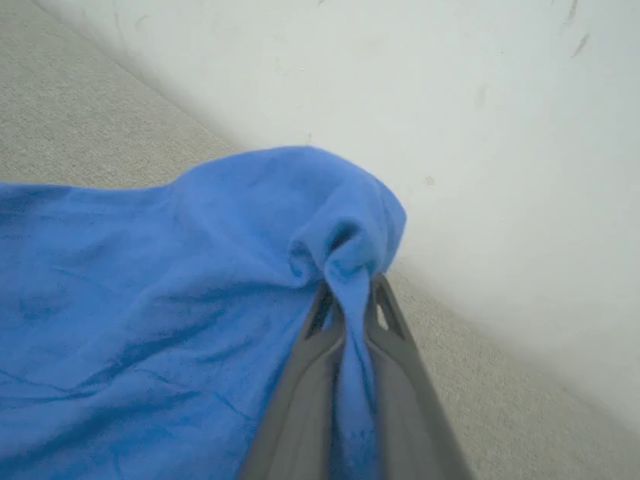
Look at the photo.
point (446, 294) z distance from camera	16.0 inches.
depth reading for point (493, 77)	10.0 inches.
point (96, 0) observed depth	16.6 inches.
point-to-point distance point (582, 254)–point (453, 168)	5.1 inches.
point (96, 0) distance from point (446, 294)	19.6 inches.
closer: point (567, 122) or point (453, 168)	Point (567, 122).
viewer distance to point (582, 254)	11.6 inches.
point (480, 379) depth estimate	11.7 inches.
